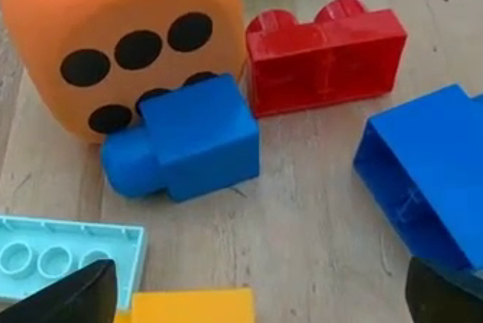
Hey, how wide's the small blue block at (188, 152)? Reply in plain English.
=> Edge to edge, the small blue block at (188, 152) spans 4.2 centimeters.
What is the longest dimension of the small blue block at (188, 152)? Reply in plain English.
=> In real life, the small blue block at (188, 152) is about 5.9 centimeters long.
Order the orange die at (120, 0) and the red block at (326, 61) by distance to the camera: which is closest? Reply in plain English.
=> The nearer to the camera, of the orange die at (120, 0) and the red block at (326, 61), is the orange die.
